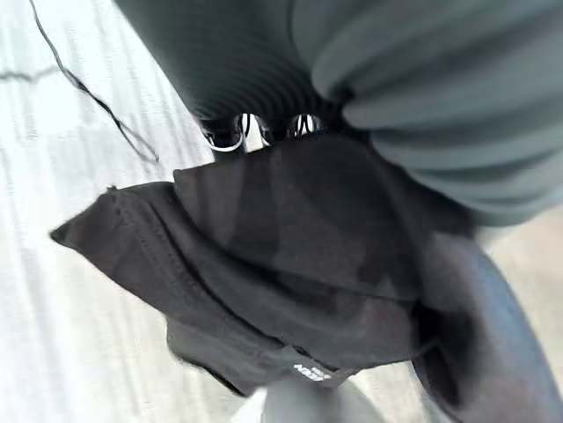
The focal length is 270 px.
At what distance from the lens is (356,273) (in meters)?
0.079

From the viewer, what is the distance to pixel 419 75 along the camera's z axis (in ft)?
0.142

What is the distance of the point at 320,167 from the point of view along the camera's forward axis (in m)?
0.091

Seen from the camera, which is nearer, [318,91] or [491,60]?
[491,60]

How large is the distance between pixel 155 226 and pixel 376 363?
0.278 ft

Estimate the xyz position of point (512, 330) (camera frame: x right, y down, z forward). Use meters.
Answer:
(0.056, 0.028, 0.067)

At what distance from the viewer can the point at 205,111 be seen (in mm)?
90

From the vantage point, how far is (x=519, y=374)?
0.066m

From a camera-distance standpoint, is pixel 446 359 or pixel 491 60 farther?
pixel 446 359

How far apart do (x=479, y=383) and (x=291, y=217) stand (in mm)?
70

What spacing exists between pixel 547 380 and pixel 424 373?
0.098 ft

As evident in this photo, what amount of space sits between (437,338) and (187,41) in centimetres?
10.4

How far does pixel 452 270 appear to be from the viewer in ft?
0.220

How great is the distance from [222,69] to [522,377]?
111 millimetres

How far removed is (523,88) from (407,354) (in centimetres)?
7.3

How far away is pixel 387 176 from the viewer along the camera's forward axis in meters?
0.072

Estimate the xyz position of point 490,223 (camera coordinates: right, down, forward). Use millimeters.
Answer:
(49, 1, 65)

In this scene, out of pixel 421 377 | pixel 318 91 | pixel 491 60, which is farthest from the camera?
pixel 421 377

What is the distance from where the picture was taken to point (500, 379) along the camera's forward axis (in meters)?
0.067

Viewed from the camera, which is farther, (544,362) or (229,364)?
(229,364)

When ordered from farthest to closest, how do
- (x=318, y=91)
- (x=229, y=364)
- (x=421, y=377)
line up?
(x=229, y=364) → (x=421, y=377) → (x=318, y=91)

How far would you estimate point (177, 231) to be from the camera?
0.088m

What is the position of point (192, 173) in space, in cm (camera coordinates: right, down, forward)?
(-3.4, -1.6, 9.2)
